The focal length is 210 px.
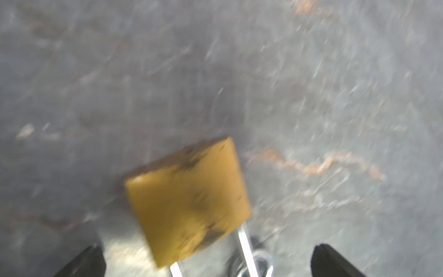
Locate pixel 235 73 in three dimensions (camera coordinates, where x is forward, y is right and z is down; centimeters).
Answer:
(12.7, 0.8, -3.6)

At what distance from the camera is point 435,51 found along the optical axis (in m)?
0.259

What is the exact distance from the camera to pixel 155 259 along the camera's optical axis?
99 millimetres

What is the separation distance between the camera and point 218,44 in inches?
4.70

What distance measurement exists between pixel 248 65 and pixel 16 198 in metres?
0.130

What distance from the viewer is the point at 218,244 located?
0.438 ft

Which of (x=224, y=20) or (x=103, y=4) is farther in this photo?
(x=224, y=20)

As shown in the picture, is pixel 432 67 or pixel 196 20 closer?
pixel 196 20

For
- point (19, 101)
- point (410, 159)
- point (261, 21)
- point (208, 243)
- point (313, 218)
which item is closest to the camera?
point (19, 101)

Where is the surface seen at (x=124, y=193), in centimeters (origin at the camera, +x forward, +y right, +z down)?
(10.1, -4.8, 2.6)

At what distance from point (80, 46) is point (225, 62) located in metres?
0.073

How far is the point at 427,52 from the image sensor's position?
9.81 inches

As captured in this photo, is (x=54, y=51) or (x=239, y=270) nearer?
(x=54, y=51)

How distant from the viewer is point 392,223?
25.1 centimetres

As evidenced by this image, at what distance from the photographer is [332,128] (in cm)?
17.9

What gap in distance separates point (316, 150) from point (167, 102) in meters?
0.122

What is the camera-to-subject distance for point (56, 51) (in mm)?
82

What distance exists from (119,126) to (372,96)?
215 mm

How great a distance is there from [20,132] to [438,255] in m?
0.504

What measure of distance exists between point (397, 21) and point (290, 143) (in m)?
0.164

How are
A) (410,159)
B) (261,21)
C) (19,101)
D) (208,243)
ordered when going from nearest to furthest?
(19,101), (208,243), (261,21), (410,159)

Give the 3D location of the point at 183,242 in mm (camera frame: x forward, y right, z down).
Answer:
(102, -19, 48)

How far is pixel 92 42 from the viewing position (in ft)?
0.289
